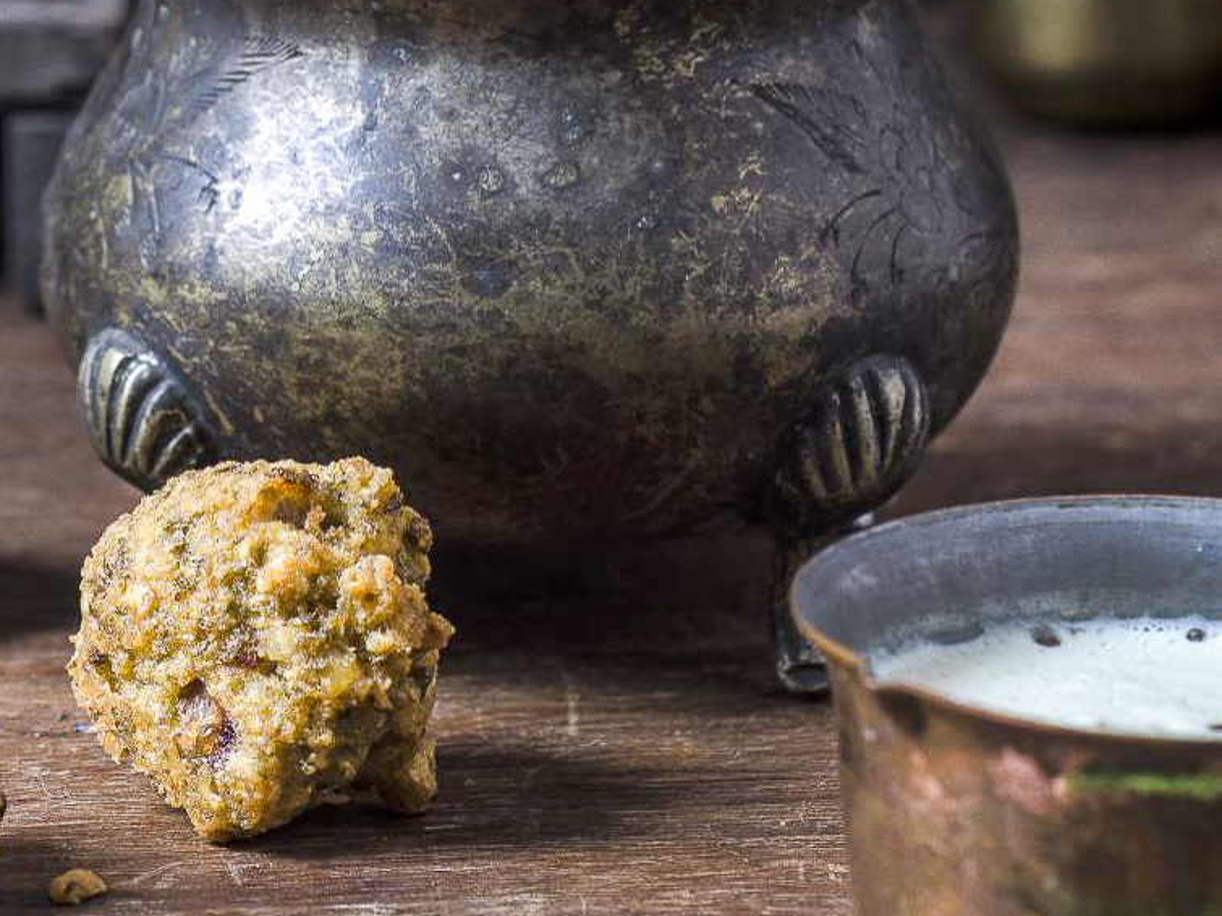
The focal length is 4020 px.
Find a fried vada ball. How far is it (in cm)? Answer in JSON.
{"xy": [263, 643], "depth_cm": 39.3}
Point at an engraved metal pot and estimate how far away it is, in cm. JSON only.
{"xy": [530, 212], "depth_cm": 41.1}
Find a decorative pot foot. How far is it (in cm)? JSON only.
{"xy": [837, 481], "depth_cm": 42.0}
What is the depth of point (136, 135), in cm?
43.7
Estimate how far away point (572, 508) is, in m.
0.419
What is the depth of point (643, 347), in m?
0.411
